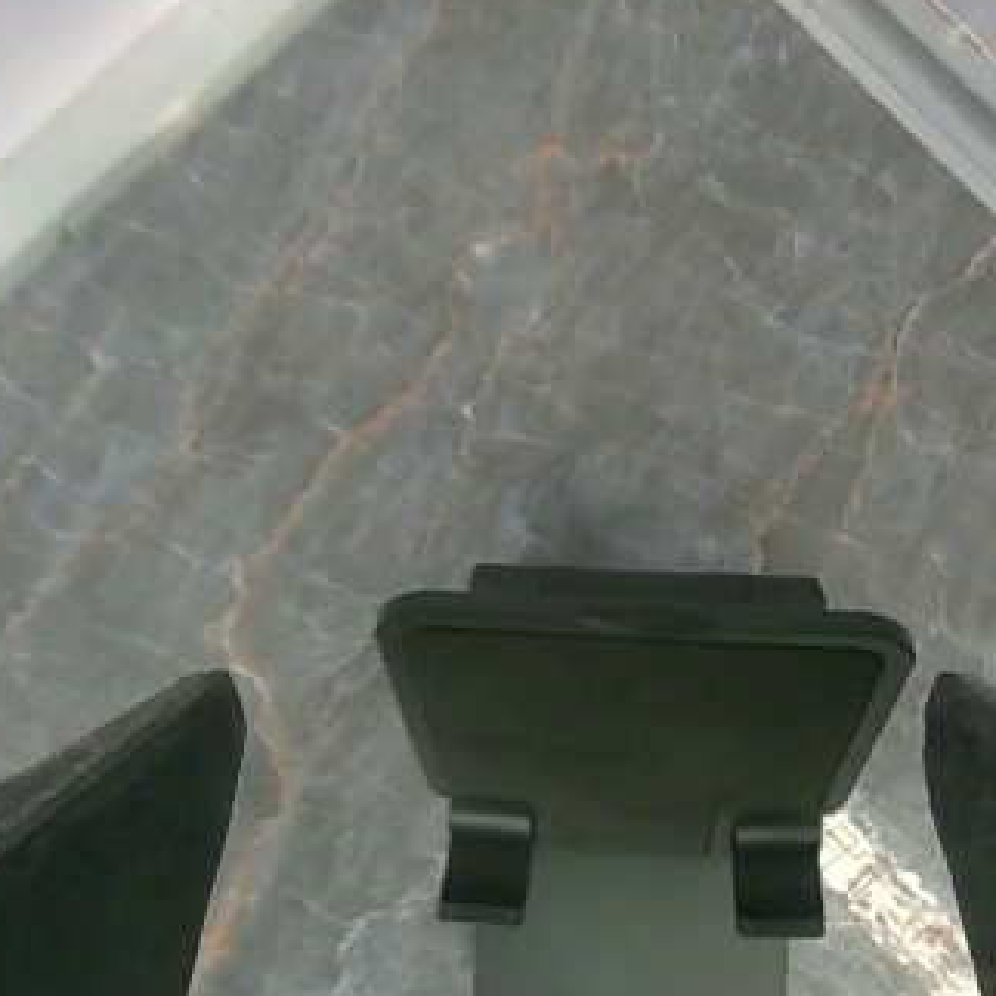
axial distance tip to the black folding phone stand seen at (638, 743) - 1.0 cm
sideways alignment to the black folding phone stand seen at (638, 743) - 0.8 cm to the right
